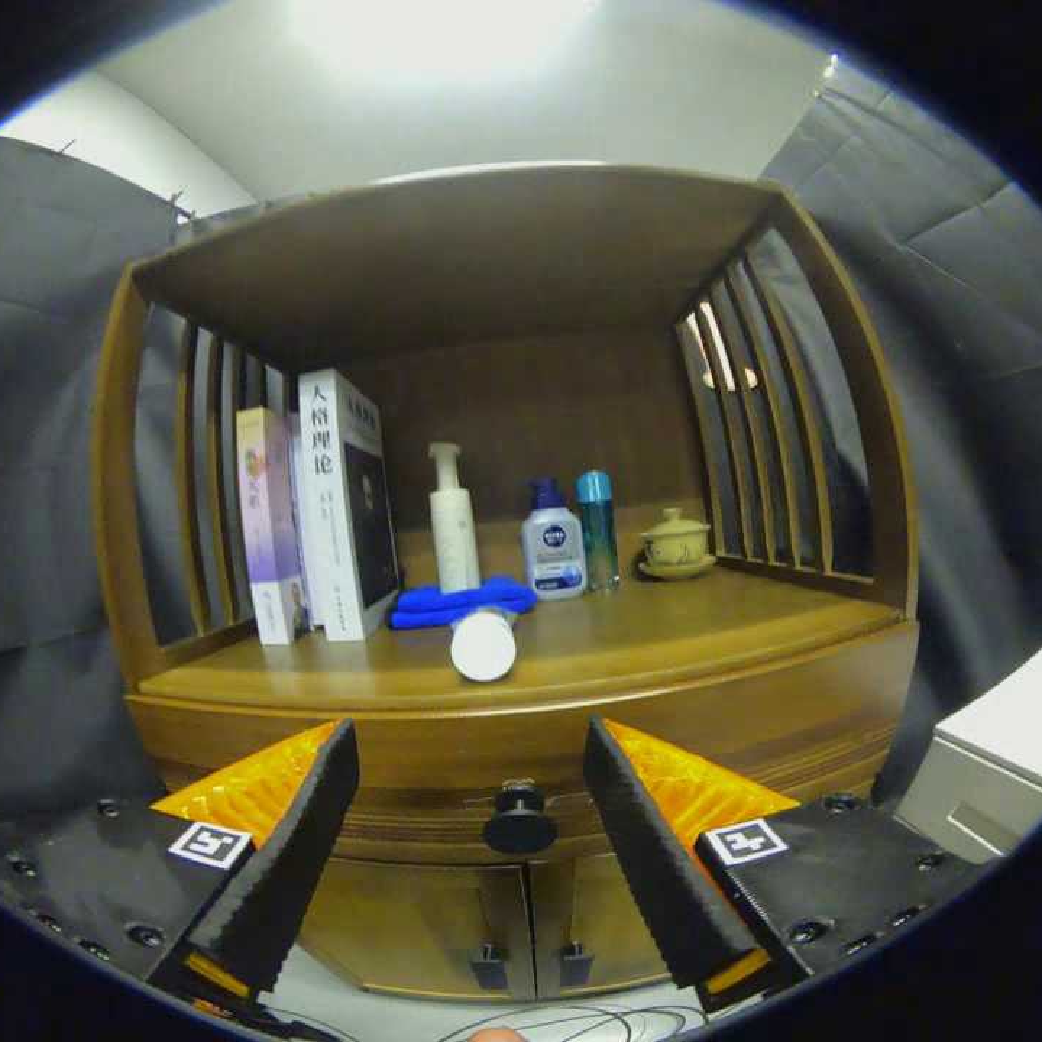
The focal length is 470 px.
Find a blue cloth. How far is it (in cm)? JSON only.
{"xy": [426, 605], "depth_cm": 41.1}
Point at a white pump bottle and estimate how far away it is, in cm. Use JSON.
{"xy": [450, 511], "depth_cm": 46.6}
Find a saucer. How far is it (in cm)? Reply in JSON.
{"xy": [650, 569], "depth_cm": 48.6}
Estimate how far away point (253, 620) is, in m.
0.421
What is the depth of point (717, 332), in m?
0.440
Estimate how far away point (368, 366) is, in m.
0.577
